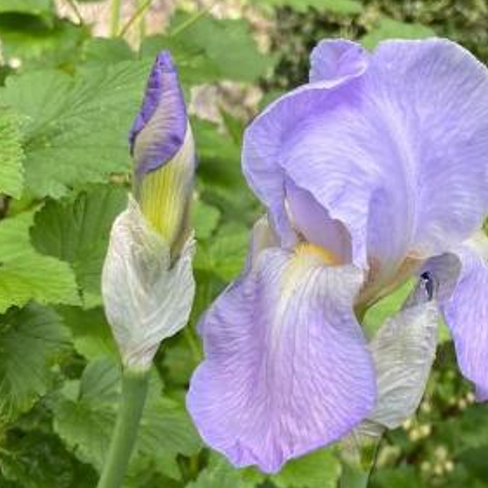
[request] Can you tell how far the purple iris flower at (x=353, y=242) is from the camera?
a) 44.1 cm
b) 95.9 cm
[reply] a) 44.1 cm
[request] Camera-to-veined purple petal at (x=386, y=148) range?
a) 152.1 cm
b) 24.4 cm
c) 44.9 cm
d) 82.7 cm
[reply] c) 44.9 cm
[request] Let me check the distance from the veined purple petal at (x=386, y=148) to the purple iris flower at (x=353, y=242).
a) 2.7 cm
b) 0.8 cm
c) 1.5 cm
[reply] a) 2.7 cm
